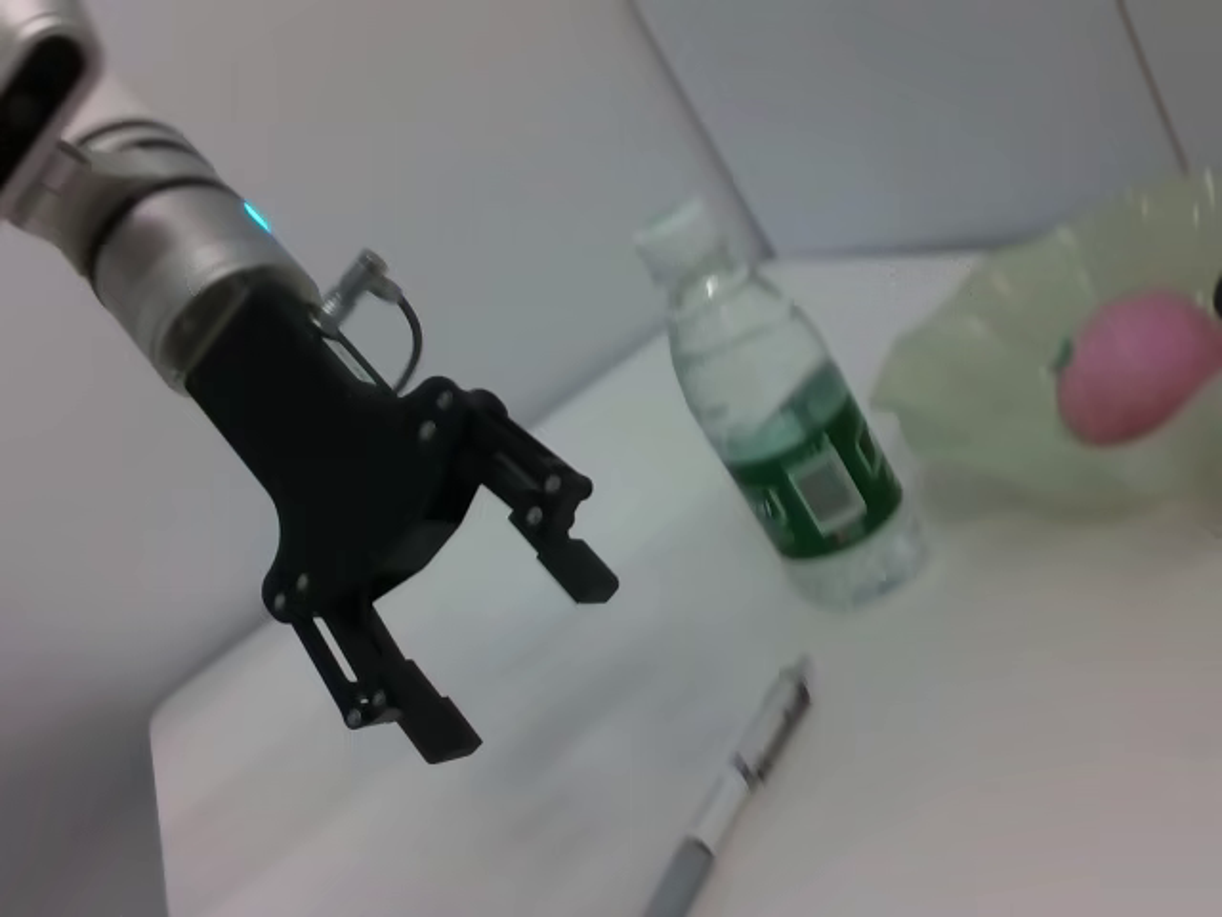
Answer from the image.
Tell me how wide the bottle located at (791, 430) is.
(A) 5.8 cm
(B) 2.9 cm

(A)

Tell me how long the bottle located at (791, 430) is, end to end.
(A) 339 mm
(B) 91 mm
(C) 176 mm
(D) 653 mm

(C)

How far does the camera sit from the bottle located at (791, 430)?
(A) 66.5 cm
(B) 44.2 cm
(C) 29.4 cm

(B)

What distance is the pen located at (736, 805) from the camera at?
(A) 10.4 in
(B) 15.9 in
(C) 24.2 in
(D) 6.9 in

(B)

